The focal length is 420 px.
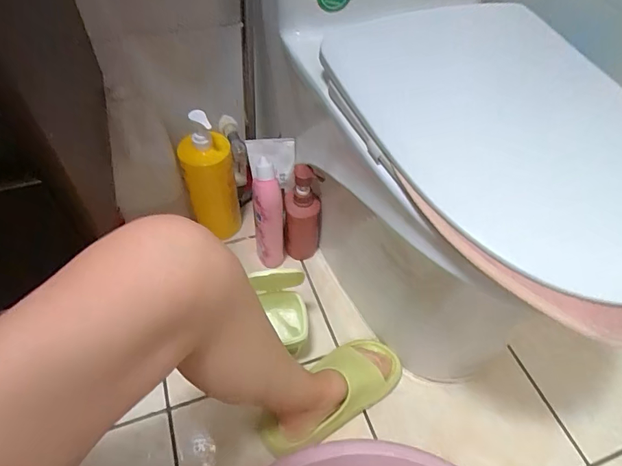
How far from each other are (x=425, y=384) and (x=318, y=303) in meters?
0.244

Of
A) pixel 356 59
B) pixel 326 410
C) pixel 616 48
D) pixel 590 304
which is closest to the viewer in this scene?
pixel 590 304

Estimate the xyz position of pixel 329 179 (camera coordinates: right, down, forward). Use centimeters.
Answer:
(3.2, -9.4, 73.5)

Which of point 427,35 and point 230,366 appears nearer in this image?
point 230,366

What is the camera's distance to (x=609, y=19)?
107.1 centimetres

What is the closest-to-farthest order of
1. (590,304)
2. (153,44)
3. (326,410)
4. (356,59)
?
(590,304) → (326,410) → (356,59) → (153,44)

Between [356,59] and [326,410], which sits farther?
[356,59]

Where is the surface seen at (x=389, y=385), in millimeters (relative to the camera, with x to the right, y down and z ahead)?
(132, 259, 712)

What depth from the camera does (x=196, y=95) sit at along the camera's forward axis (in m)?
0.926

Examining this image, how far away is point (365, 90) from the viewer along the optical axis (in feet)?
2.696

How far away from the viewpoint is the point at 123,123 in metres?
0.738

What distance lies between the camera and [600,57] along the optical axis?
115.3 centimetres

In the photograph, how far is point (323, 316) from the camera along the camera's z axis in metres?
0.819

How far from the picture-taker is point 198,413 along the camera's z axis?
2.334ft

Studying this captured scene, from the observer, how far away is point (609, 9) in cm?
105.3

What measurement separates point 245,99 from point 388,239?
1.380ft

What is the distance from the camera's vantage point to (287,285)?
0.749m

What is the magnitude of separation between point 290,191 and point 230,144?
0.151 meters

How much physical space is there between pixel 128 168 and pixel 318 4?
1.432 feet

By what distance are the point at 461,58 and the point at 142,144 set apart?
590 mm

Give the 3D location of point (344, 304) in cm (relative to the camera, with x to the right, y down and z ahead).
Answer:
(6.8, 14.6, 85.6)

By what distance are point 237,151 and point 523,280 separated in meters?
0.591

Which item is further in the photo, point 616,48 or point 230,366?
point 616,48
